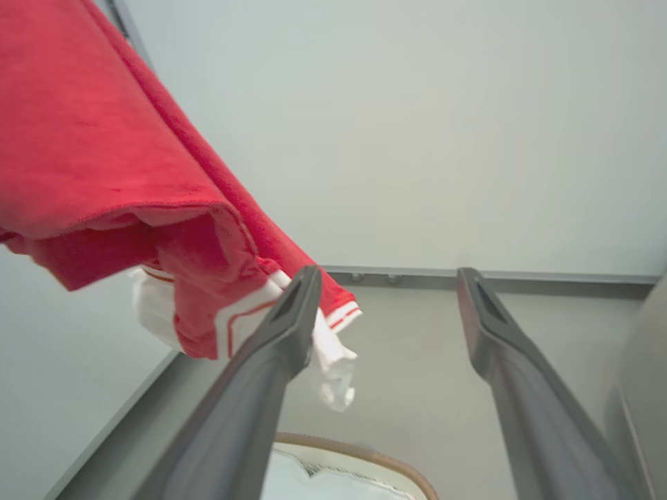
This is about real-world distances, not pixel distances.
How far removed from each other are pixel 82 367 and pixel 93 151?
22.94 inches

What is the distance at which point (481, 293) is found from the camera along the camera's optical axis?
0.310ft

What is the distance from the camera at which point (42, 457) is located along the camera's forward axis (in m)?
0.518

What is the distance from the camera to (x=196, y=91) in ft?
2.248

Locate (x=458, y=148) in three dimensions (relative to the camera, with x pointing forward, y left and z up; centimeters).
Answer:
(56.6, -21.7, 17.5)

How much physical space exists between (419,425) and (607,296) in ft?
1.566

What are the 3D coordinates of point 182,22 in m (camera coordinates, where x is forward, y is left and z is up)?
(0.612, 0.261, 0.395)

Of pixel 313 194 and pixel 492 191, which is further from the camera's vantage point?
pixel 313 194

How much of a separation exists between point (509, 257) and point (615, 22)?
0.406 metres

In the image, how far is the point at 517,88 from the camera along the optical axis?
48.2 centimetres

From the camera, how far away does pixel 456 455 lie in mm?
487

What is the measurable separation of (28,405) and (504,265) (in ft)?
2.651

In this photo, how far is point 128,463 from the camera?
631 millimetres

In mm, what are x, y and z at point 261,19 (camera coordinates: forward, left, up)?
(563, 116, 376)

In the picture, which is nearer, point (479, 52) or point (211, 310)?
point (211, 310)

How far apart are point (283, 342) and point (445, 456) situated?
0.530 metres

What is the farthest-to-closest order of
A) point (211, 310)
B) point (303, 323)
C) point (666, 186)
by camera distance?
point (666, 186)
point (211, 310)
point (303, 323)

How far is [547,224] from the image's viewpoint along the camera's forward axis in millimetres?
580

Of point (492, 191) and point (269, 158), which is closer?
point (492, 191)

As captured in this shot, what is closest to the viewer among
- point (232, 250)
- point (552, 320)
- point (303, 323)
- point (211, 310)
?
point (303, 323)

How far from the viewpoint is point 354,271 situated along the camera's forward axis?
2.683 feet

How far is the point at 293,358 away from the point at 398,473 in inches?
14.18

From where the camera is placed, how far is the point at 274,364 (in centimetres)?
7.9
